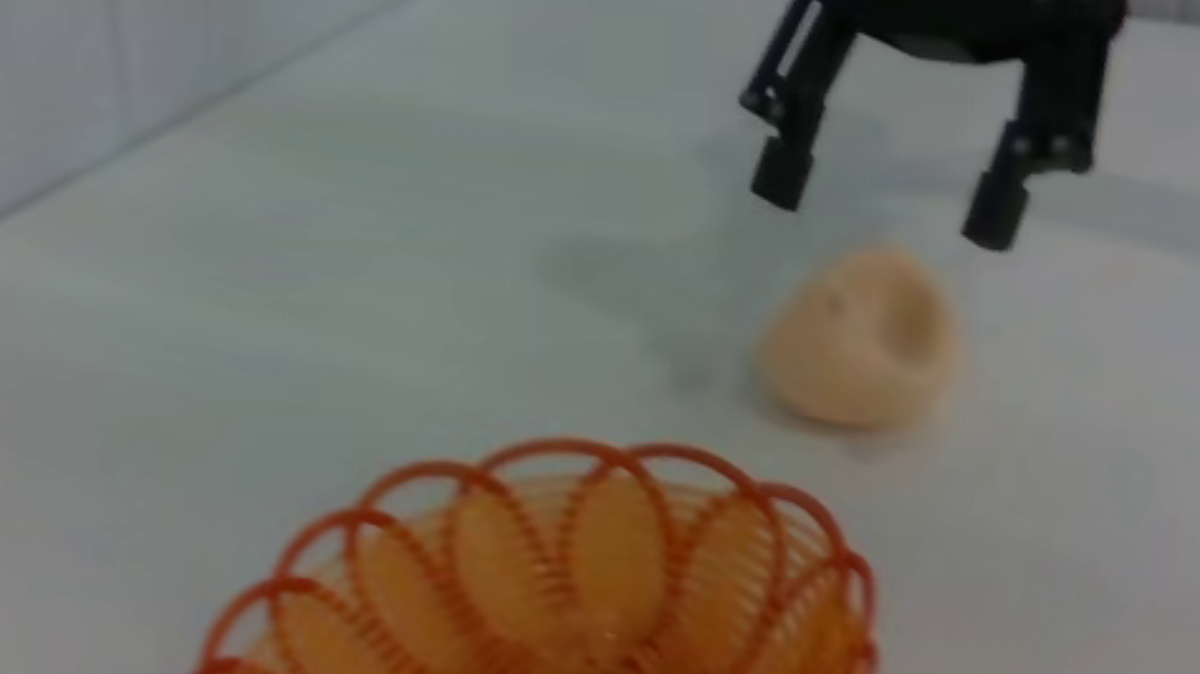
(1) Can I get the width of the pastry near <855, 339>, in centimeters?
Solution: 6.1 cm
